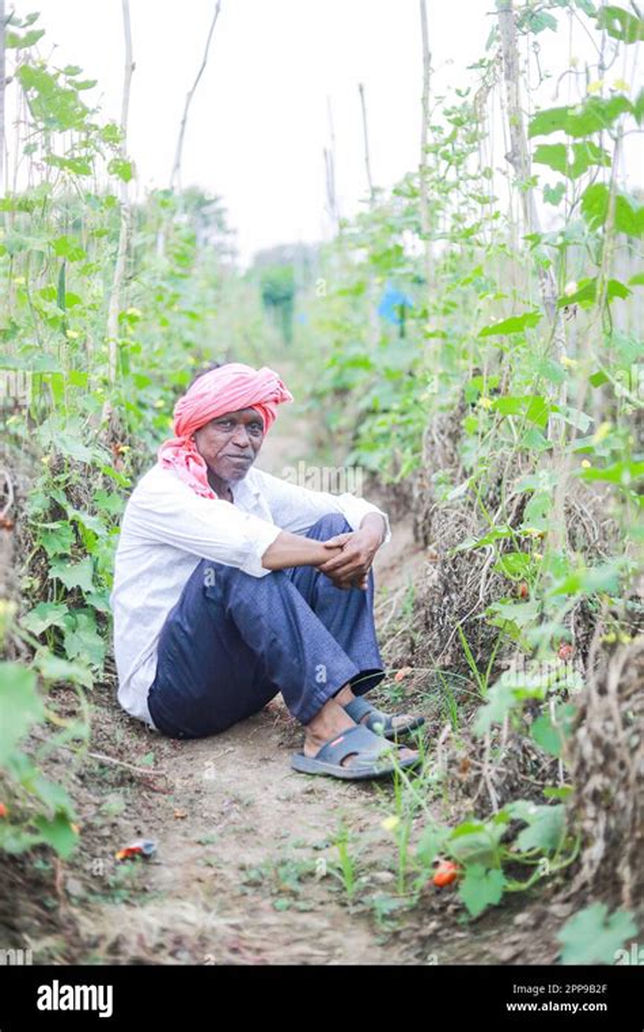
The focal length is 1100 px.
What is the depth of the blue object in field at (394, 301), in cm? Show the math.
Endpoints: (402, 289), (385, 321)
True size ~ 19.1 cm
Size in the image = sqrt((402 - 385)**2 + (321 - 289)**2) = 36 px
Distance = focal length * true size / size in the image = 1100 * 19.1 / 36 = 583.6 cm
